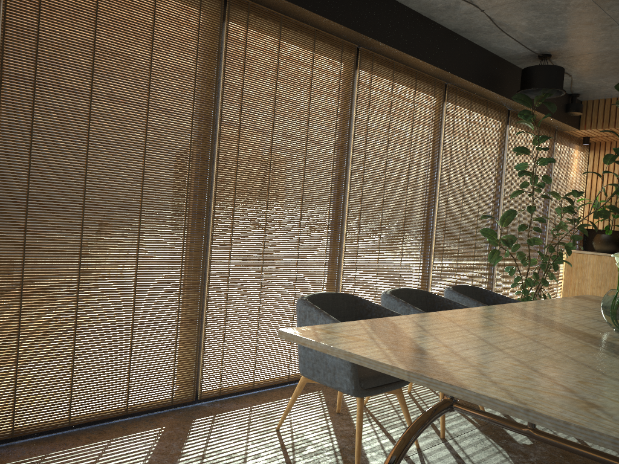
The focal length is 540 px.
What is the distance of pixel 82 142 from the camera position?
3.31 meters

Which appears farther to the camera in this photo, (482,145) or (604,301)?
(482,145)

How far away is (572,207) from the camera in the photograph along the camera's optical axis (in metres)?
6.99

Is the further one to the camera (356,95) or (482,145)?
(482,145)

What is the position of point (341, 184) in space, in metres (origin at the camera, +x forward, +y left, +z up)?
(4.91, -0.30, 0.43)

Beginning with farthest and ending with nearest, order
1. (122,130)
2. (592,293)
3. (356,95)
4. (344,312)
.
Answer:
(592,293) > (356,95) > (344,312) > (122,130)

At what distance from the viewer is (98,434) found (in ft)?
11.1

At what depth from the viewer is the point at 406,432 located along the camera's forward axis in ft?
8.16

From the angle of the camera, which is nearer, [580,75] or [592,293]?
[580,75]

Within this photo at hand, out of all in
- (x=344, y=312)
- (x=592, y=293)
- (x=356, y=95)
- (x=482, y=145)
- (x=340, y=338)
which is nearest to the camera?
(x=340, y=338)

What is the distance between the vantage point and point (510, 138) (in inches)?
276

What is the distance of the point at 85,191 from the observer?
334cm

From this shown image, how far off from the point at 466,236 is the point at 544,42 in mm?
2281

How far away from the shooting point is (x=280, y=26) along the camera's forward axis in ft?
14.1

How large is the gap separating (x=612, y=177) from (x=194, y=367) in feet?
24.9

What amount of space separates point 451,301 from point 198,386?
6.96ft

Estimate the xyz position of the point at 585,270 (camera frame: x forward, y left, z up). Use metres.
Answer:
(8.28, -4.26, -0.60)

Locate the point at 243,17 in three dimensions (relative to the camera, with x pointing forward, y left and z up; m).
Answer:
(4.04, 0.50, 1.62)

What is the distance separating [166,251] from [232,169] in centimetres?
81

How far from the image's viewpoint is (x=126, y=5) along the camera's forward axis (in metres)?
3.43

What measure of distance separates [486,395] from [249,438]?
2.15m

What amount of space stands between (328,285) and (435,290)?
1.74 metres

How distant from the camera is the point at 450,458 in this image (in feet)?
11.2
